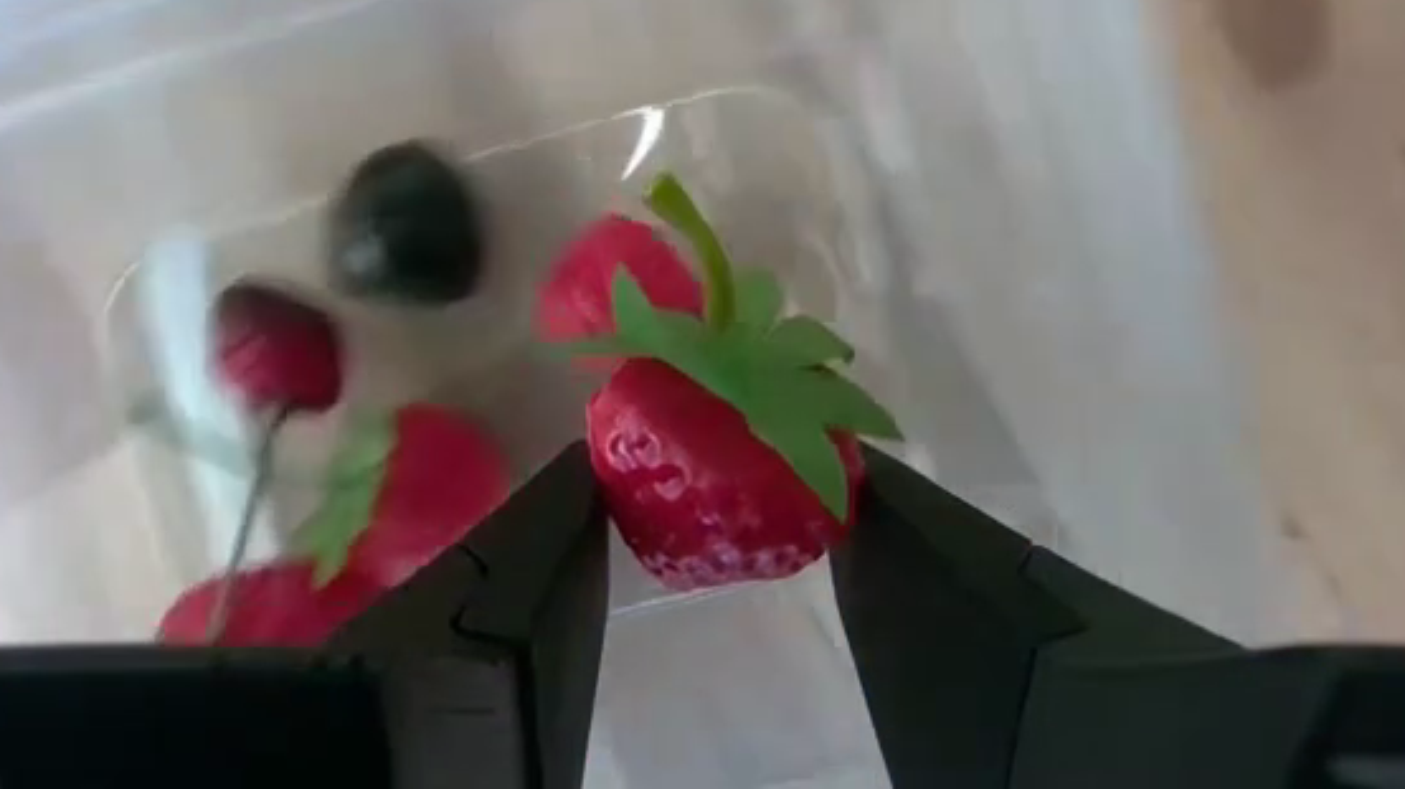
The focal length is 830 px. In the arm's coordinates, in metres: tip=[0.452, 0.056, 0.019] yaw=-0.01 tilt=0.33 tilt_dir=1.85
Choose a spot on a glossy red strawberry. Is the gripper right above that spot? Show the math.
Glossy red strawberry: pixel (716, 465)
Where the gripper would land: (734, 484)
Offset right in the image ≈ -0.002 m
Offset up in the image ≈ 0.007 m
Image right, in the arm's axes = (cos(yaw), sin(yaw)) = (cos(-0.01), sin(-0.01)) = (1.000, -0.010)
Image up, in the arm's axes = (-sin(yaw), cos(yaw)) = (0.010, 1.000)
Move = offset right * image right + offset up * image up = -0.002 * (1.000, -0.010) + 0.007 * (0.010, 1.000) = (-0.002, 0.007) m
Goal = tip + move = (0.452, 0.056) + (-0.002, 0.007) = (0.450, 0.063) m
Distance to move = sqrt((-0.002)^2 + 0.007^2) = 0.007 m
Lined up (within 0.02 m)? 0.007 < 0.02, so yes
